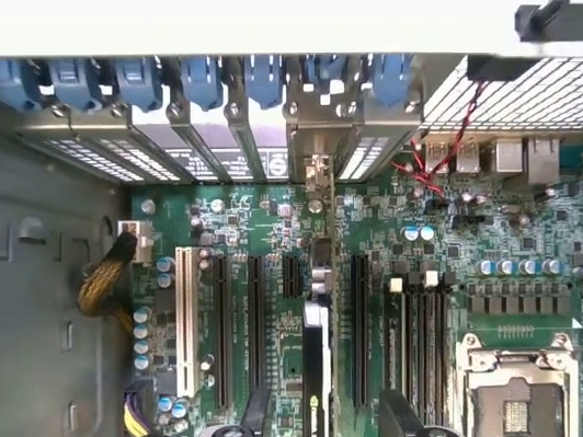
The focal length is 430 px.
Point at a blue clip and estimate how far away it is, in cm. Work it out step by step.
Pixel: (202, 77)
Edge pixels: (183, 86), (220, 81)
Apparent span = √((220 − 183)² + (86 − 81)²) = 37 px
True span ≈ 1.2 cm
Depth = focal length × true span / apparent span = 430 × 1.2 / 37 = 13.9 cm
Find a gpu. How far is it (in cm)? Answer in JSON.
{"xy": [317, 406], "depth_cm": 19.1}
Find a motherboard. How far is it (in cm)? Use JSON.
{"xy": [459, 252], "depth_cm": 25.8}
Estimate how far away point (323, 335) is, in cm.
19.1
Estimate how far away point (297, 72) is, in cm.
13.9
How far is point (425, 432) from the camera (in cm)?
11.2
